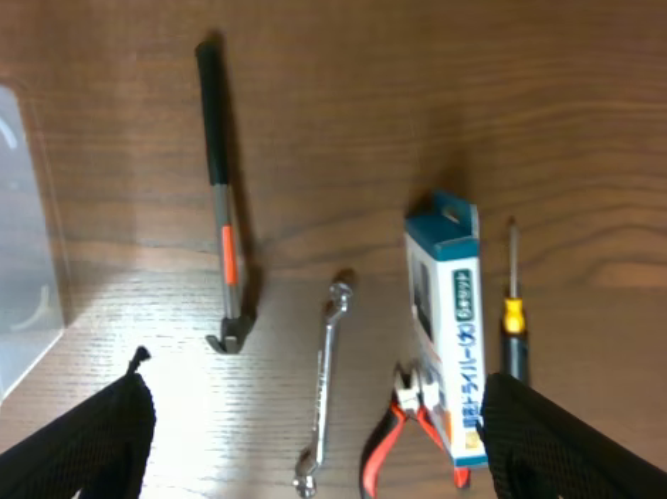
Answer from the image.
- sideways and vertical correction to aim the gripper at the wrench?
- Left: 4 mm; down: 217 mm
- How much left-right adjustment before the fingers are lined up with the screwdriver at <514, 336>?
- Right: 136 mm
